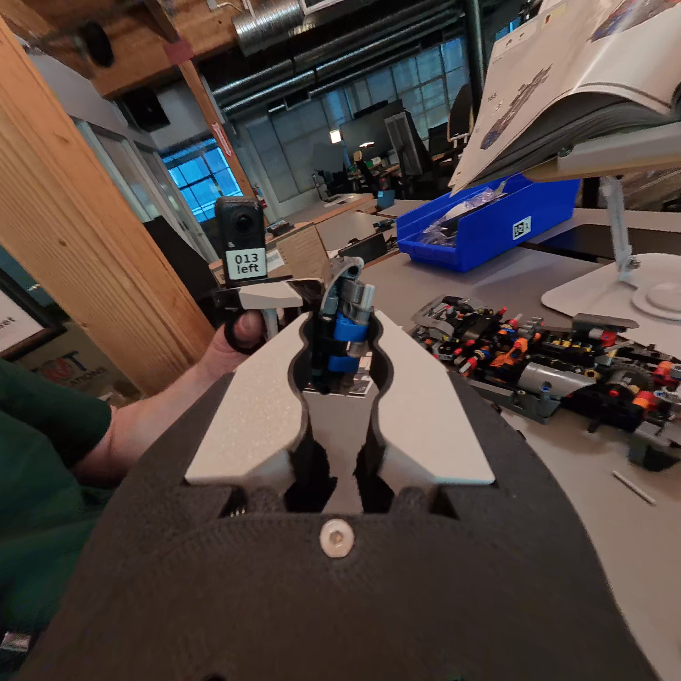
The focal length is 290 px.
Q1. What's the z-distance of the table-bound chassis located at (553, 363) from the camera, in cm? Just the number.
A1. 25.9

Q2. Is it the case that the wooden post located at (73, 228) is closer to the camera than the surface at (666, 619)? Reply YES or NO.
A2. NO

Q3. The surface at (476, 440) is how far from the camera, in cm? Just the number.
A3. 7.1

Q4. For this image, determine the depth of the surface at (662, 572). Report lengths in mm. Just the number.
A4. 159

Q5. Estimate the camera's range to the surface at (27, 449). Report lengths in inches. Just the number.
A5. 9.5

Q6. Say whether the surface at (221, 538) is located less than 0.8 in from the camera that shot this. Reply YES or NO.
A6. NO

